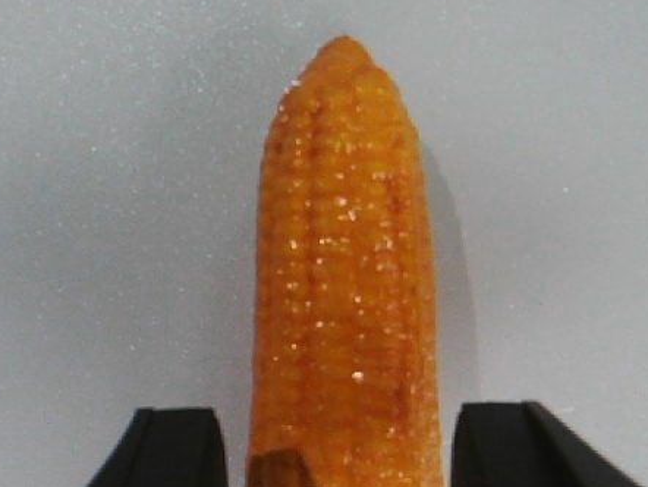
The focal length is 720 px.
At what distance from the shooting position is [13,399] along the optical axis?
18.9cm

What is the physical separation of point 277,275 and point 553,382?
79 millimetres

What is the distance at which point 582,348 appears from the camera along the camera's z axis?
178mm

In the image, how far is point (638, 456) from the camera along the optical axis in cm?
17.7

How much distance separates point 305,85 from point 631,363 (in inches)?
4.09

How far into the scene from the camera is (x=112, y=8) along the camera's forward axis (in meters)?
0.187

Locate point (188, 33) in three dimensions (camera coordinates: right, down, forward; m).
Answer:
(-0.034, -0.053, 0.185)

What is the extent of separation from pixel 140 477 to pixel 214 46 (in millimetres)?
122

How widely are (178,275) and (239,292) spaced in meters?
0.017

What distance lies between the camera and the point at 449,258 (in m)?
0.181

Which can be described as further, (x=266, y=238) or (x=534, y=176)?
(x=534, y=176)

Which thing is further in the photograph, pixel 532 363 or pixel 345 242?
pixel 532 363

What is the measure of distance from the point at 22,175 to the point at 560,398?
0.148 metres

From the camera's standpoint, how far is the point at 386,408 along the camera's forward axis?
140mm

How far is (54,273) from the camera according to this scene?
7.40 inches

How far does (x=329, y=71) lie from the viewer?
15.1cm

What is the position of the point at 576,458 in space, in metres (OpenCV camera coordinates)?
(0.032, 0.027, 0.092)

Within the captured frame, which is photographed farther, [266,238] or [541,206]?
[541,206]

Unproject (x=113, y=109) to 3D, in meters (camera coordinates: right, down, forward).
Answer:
(-0.054, -0.034, 0.187)

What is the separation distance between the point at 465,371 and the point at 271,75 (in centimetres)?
8.9

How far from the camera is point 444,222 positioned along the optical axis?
0.593ft
